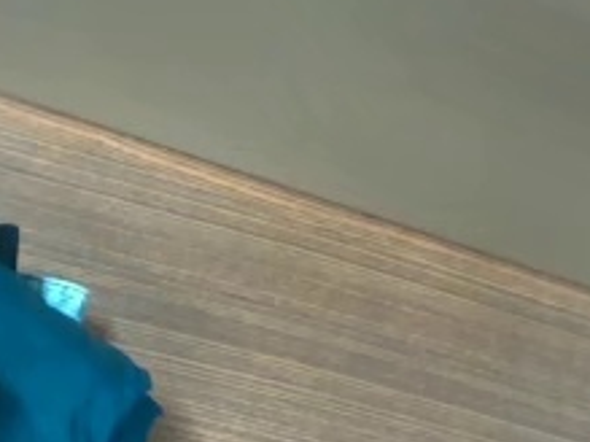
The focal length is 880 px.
distance from camera to the spot at (214, 216) (centimetres):
49.3
Euclidean distance the spot at (494, 405) to the spot at (472, 47) (centimetres):
20.7
camera range to the spot at (472, 47) (centimetres):
38.0
